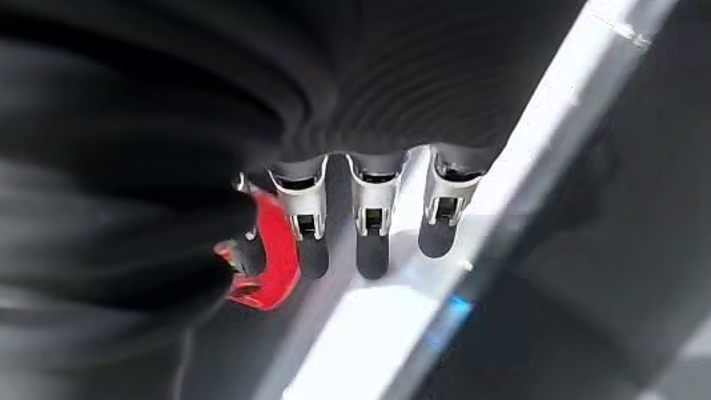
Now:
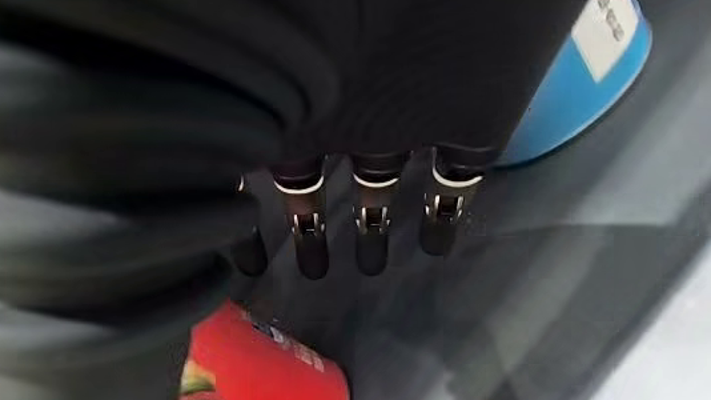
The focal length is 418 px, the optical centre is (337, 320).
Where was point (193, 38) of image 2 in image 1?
on the gripper
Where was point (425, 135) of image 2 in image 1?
on the gripper
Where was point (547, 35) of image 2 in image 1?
on the gripper
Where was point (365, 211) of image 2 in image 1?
on the gripper
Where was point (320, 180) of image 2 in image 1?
on the gripper
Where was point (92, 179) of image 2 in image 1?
on the gripper
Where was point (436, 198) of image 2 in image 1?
on the gripper
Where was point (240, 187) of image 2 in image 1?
on the gripper
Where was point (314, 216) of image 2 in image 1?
on the gripper
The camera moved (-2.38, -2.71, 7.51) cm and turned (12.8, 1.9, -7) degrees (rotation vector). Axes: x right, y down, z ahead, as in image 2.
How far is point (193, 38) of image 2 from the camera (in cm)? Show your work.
In image 1: it moves with the camera, so can't triangulate
Estimated depth ≈ 4.7 cm
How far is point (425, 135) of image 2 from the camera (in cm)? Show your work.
In image 1: it moves with the camera, so can't triangulate
Estimated depth ≈ 8.1 cm
